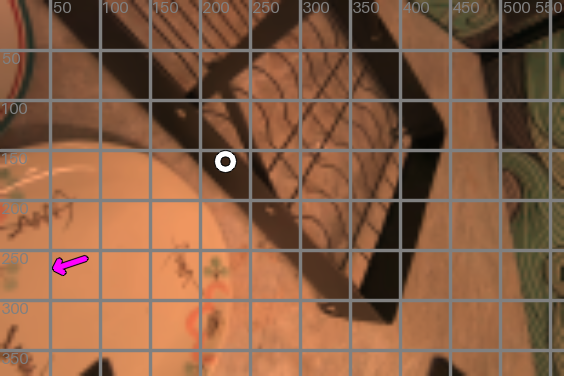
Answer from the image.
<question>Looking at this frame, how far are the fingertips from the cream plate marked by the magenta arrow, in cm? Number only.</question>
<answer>18.3</answer>
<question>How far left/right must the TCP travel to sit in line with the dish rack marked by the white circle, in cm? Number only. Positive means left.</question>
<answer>3.2</answer>
